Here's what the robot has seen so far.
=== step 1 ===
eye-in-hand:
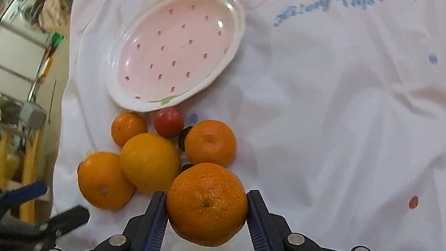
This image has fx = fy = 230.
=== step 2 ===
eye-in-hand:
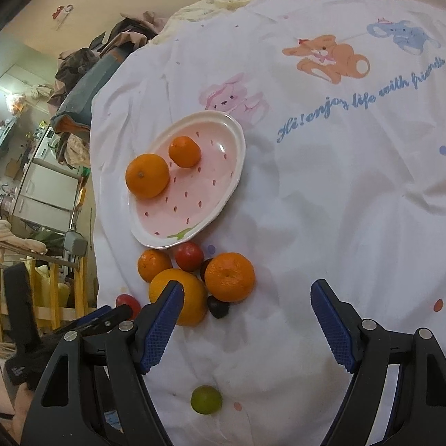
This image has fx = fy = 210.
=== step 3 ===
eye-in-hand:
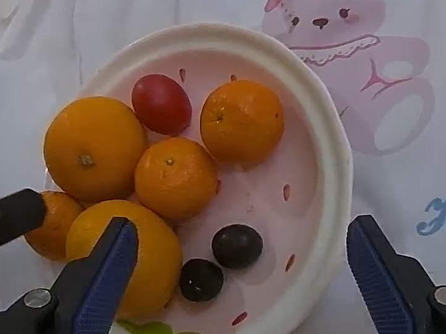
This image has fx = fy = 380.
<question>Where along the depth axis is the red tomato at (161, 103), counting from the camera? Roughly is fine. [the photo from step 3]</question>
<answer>Maybe 0.21m.</answer>
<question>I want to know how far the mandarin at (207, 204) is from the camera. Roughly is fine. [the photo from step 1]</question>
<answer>Maybe 0.10m.</answer>
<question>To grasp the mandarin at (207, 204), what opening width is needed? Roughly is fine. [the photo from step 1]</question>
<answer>Roughly 0.04m.</answer>
